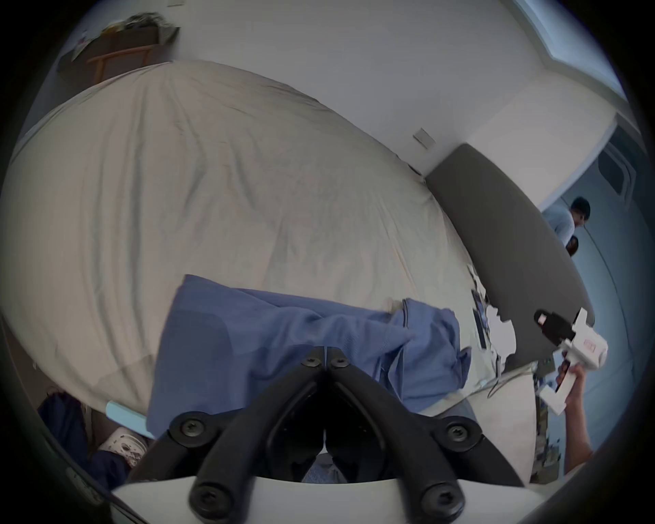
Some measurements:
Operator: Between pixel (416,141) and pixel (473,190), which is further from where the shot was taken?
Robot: pixel (416,141)
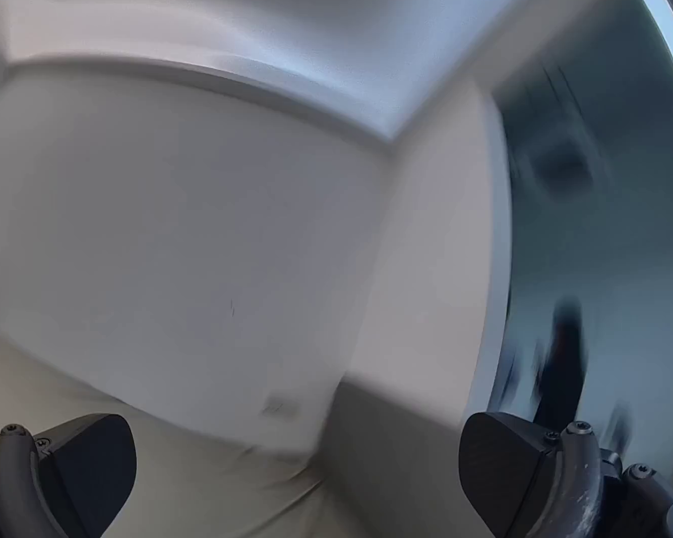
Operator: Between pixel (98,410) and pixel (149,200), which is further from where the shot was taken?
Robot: pixel (149,200)
